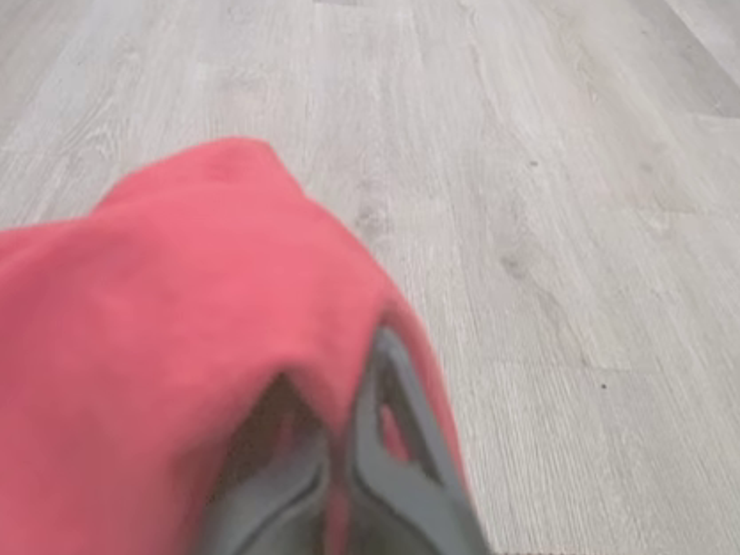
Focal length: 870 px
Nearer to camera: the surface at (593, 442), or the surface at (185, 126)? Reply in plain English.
Pretty sure it's the surface at (593, 442).
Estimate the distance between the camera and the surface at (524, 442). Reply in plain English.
It's 78.7 cm away.
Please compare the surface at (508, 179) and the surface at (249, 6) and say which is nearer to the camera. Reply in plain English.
The surface at (508, 179) is closer.
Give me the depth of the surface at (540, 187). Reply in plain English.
The surface at (540, 187) sits about 115.2 cm away.
